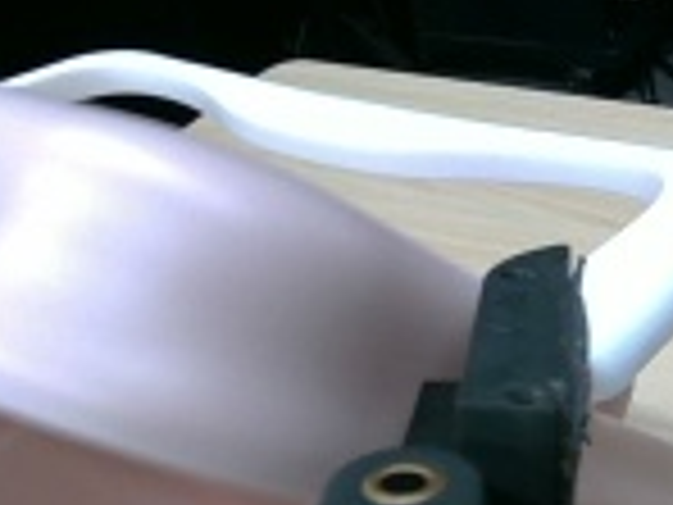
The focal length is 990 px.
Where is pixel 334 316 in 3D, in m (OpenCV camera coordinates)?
(0.000, 0.007, 0.114)

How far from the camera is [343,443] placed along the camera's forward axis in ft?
0.386

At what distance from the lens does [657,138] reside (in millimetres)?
544

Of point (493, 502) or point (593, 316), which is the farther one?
point (593, 316)

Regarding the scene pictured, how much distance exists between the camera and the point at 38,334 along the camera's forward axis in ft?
0.354

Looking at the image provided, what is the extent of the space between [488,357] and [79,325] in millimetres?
44

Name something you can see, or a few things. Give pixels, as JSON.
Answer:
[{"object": "lid", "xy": [20, 270]}]

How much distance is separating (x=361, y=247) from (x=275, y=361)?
0.017m

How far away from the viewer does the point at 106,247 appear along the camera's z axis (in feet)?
0.351

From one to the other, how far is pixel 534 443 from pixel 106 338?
49 millimetres

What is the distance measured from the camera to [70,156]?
0.114 metres

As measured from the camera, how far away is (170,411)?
0.109 metres

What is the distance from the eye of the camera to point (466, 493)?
0.227 feet

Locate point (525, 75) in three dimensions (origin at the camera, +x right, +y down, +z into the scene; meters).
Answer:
(0.346, -0.326, 1.793)

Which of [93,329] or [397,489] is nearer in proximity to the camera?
[397,489]

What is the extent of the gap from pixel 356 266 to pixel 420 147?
81 millimetres

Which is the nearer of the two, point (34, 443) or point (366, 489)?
point (366, 489)

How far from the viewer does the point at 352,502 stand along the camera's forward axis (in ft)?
0.230
